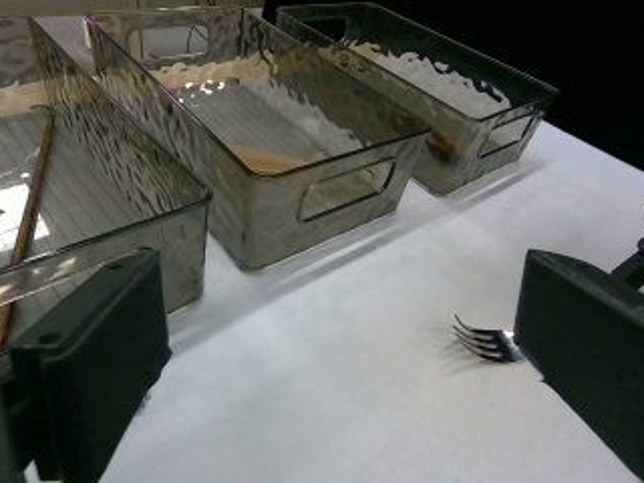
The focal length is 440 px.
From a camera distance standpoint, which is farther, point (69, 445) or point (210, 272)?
point (210, 272)

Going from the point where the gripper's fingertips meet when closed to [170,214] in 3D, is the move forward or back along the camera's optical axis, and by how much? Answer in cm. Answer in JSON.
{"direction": "forward", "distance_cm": 8.3}

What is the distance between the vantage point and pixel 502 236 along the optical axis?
366 mm

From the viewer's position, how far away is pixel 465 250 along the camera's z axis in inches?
13.49

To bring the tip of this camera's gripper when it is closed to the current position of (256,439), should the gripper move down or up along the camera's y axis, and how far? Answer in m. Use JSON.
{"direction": "down", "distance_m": 0.087}

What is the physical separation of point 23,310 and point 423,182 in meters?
0.316

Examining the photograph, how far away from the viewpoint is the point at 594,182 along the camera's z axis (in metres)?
0.473

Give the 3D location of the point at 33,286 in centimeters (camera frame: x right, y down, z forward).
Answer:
(-11.5, 1.8, 16.9)

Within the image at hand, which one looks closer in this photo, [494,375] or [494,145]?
[494,375]

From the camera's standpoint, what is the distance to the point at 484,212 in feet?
1.272

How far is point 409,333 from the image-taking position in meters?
0.271

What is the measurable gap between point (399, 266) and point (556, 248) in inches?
5.91

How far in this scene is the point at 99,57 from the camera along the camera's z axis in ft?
1.162

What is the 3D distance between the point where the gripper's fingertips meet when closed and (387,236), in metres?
0.227

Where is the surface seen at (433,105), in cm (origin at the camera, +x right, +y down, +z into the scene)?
(9.0, -11.0, 35.7)

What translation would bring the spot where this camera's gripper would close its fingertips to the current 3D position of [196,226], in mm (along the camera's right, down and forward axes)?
(-68, -15, 101)

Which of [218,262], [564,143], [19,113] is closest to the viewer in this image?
[218,262]

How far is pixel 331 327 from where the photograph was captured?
26.3cm

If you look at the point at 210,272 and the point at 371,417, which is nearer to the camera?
the point at 371,417

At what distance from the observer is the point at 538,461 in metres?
0.225

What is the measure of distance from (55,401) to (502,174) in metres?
0.451

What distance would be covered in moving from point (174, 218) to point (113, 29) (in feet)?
0.898

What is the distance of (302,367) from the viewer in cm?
23.9

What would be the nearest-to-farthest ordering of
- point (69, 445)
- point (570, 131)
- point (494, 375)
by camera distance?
point (69, 445) → point (494, 375) → point (570, 131)

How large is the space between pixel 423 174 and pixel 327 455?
0.861 feet

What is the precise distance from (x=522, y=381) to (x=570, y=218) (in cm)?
21.2

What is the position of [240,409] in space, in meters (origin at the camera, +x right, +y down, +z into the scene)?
(-0.040, 0.083, 0.215)
